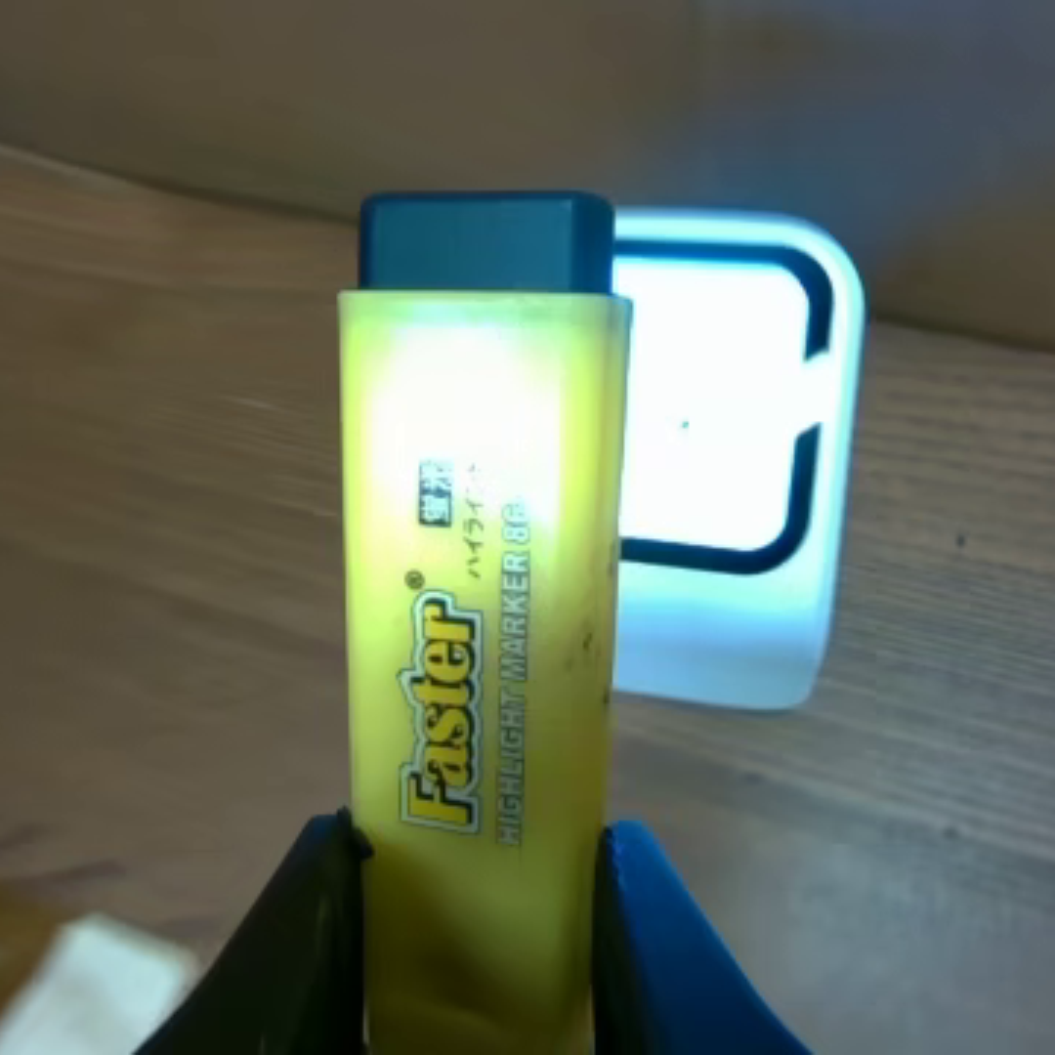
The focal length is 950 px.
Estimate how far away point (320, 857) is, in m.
0.082
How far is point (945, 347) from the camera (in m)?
0.320
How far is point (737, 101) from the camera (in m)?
0.276
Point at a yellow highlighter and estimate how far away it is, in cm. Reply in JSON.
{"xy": [485, 323], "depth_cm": 7.5}
